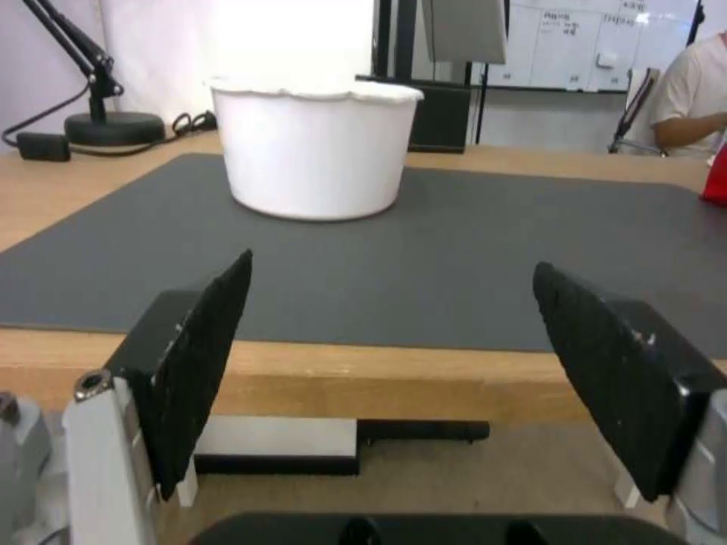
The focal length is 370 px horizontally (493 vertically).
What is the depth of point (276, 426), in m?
1.114
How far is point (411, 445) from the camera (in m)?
1.249
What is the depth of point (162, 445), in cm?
8.1
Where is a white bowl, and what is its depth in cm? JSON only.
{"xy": [316, 150], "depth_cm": 33.9}
